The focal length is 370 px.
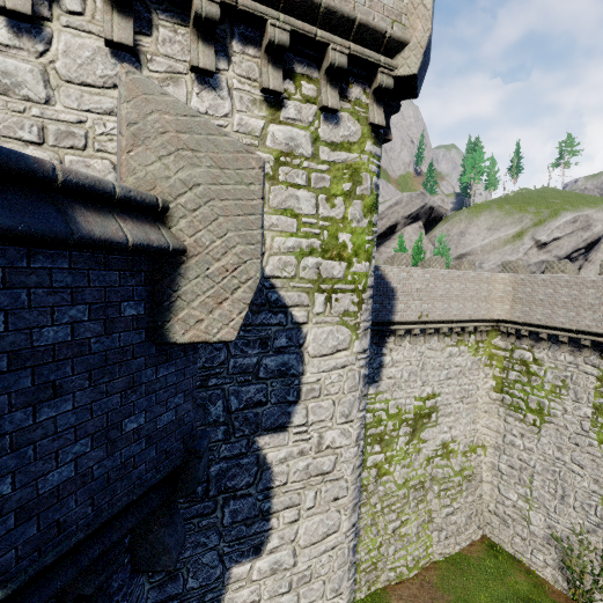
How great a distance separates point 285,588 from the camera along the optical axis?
261 inches

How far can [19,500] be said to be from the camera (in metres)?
2.29

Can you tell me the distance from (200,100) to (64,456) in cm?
474

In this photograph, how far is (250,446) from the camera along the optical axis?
6.08 m

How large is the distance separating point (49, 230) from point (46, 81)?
3559mm

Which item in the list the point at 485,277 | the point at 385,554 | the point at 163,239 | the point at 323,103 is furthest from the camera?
the point at 485,277

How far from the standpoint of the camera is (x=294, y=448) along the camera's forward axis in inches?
254

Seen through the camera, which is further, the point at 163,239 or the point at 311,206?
the point at 311,206

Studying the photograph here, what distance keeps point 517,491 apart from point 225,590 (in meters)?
20.1

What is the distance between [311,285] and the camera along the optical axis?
6.35m

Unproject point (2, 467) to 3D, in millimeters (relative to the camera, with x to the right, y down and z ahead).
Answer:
(-1727, 964, 2195)

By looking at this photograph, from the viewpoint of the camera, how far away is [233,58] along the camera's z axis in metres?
5.47

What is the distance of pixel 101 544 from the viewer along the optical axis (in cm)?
304

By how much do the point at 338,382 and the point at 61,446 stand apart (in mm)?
4838

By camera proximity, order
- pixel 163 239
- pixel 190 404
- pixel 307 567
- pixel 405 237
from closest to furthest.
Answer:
pixel 163 239 → pixel 190 404 → pixel 307 567 → pixel 405 237

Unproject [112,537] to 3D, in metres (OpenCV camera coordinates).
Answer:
(-1.60, 2.01, 3.15)

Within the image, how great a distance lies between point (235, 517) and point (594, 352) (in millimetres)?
18364

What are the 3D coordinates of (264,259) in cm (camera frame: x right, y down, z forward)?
(-57, -65, 593)

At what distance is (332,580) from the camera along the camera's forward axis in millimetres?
7107

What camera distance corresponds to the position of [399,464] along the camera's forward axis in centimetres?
1894

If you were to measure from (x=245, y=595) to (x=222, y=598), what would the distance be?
1.37ft

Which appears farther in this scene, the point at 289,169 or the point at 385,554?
the point at 385,554

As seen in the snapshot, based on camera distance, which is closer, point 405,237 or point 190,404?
point 190,404
